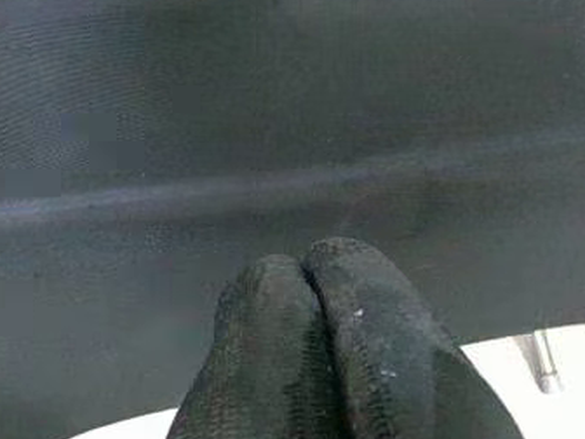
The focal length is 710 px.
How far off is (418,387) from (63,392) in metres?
0.190

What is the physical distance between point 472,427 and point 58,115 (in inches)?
6.47

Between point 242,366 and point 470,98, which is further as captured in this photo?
point 470,98

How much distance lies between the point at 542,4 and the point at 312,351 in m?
0.220

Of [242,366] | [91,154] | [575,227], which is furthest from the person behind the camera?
[575,227]

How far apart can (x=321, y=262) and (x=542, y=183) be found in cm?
16.1

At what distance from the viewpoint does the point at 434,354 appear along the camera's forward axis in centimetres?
6.9

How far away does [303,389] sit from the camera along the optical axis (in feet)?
0.220

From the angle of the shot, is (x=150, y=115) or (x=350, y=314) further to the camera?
(x=150, y=115)

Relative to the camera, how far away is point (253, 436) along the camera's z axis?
0.205ft

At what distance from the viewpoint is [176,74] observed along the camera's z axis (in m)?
0.212

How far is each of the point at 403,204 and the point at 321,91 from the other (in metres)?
0.042

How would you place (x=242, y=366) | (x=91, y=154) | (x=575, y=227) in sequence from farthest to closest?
(x=575, y=227) > (x=91, y=154) > (x=242, y=366)

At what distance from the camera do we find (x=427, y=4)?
9.61 inches

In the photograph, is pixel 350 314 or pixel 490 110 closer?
pixel 350 314

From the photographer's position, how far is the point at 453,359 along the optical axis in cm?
7.0

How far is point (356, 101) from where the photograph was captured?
0.708ft

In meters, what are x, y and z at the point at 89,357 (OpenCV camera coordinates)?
(-0.063, 0.043, 0.223)

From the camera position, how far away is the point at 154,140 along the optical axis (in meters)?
0.199

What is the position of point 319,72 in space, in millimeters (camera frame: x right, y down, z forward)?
(8, -45, 220)

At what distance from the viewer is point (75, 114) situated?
19.9cm

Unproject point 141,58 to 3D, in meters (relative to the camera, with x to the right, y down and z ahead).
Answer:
(-0.046, -0.049, 0.214)

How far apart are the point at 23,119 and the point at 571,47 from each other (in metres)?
0.178
